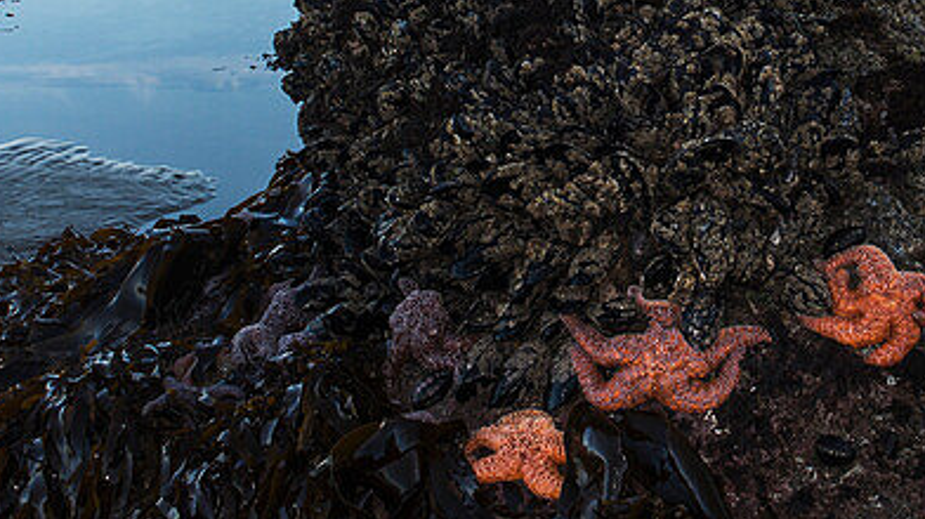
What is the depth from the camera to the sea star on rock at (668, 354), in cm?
270.5
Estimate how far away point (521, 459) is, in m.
2.672
